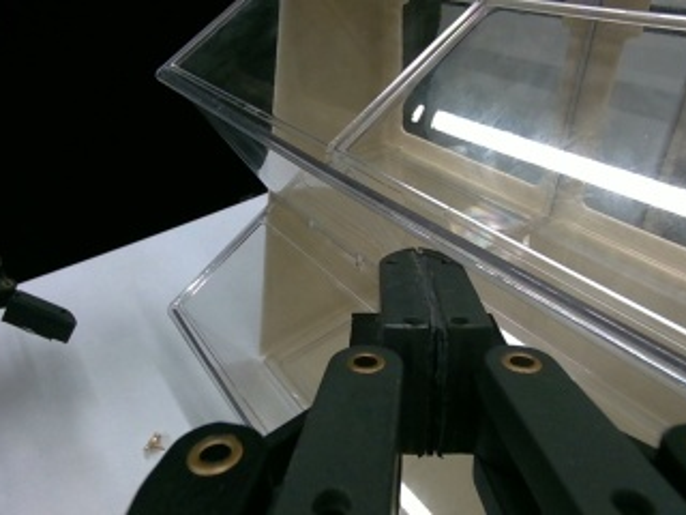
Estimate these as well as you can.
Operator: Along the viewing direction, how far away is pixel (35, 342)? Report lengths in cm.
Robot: 37.7 centimetres
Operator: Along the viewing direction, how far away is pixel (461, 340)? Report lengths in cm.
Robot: 7.9 centimetres
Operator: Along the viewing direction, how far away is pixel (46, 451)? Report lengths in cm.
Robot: 29.7 centimetres
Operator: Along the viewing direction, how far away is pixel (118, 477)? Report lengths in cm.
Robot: 27.9 centimetres
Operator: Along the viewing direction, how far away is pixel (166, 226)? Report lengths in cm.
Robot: 140.0 centimetres
